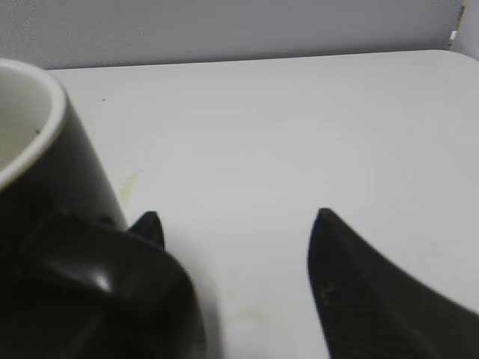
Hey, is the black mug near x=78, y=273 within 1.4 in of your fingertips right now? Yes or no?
no
